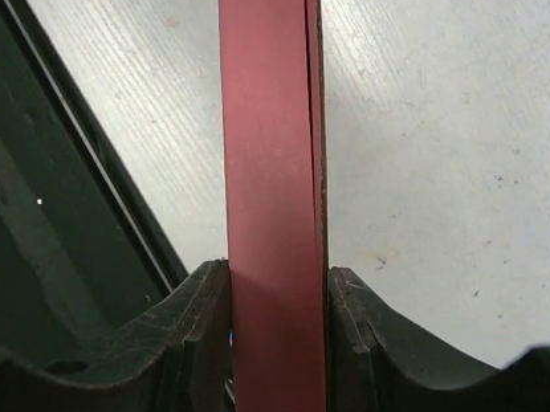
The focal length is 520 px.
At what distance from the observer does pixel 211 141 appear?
0.305 m

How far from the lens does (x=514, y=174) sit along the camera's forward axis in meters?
0.303

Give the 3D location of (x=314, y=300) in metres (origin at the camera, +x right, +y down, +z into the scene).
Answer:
(0.010, 0.024, 0.137)

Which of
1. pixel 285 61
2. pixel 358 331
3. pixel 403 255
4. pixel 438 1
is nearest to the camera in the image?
pixel 358 331

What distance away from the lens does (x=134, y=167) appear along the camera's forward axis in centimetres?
30.9

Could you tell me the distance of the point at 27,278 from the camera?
1.061 feet

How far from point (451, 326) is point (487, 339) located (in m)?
0.024

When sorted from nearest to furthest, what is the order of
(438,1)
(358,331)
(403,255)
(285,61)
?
1. (358,331)
2. (285,61)
3. (438,1)
4. (403,255)

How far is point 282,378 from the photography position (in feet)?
0.454

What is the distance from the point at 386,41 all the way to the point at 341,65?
0.029m

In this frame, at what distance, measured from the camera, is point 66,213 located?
1.034 ft

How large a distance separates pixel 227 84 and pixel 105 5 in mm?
195

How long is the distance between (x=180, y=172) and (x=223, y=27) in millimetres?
180

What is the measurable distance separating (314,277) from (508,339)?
236mm

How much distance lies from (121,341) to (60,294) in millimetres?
266

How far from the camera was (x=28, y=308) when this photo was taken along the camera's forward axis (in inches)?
12.88

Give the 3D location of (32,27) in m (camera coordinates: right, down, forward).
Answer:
(-0.140, -0.103, 0.296)

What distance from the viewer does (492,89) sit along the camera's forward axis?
0.294m

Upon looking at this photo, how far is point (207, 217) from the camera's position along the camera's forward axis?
0.314 meters

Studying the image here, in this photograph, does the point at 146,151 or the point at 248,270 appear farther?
the point at 146,151

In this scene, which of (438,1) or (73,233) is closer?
(438,1)

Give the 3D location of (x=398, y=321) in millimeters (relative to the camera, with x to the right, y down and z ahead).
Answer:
(22, 20, 94)

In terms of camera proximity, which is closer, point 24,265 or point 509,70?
point 509,70
